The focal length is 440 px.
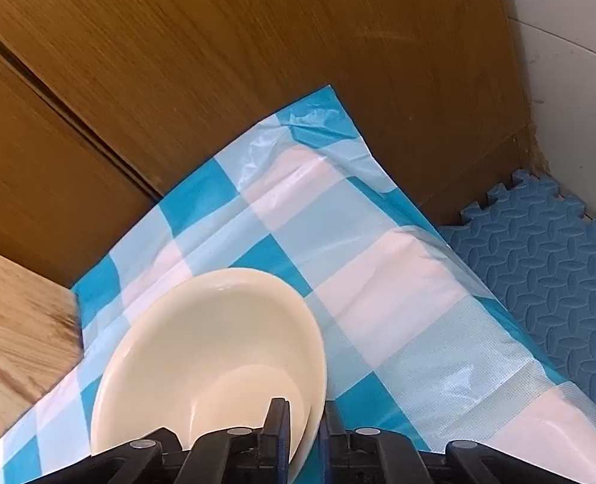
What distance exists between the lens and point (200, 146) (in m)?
0.320

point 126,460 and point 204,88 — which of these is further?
point 204,88

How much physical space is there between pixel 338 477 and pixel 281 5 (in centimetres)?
29.5

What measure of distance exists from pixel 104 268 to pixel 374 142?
0.252 meters

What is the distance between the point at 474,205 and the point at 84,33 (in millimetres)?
457

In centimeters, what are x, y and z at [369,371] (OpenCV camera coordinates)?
(3.0, 5.4, 17.9)

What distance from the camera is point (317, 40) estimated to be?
1.019 ft

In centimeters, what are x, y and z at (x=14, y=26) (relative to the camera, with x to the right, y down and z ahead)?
(-17.3, -14.1, 21.1)

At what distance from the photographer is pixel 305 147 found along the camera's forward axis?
0.982 feet

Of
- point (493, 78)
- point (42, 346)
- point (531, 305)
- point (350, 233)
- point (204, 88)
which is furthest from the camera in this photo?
point (531, 305)

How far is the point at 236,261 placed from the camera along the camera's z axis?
26.0cm

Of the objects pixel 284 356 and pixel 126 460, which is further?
pixel 284 356

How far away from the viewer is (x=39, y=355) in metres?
0.261

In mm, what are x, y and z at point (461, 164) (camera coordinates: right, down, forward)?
(178, -90, 463)

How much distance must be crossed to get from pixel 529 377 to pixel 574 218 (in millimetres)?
412

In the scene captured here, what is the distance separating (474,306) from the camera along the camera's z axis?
0.174m

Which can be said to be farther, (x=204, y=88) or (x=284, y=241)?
(x=204, y=88)

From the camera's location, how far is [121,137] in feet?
0.948

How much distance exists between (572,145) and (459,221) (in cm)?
17.6

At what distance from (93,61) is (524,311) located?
46.4 cm

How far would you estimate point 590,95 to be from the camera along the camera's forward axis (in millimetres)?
347

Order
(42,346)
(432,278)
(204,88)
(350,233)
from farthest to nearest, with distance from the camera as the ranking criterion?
(204,88), (42,346), (350,233), (432,278)

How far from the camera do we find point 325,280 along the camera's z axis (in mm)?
220
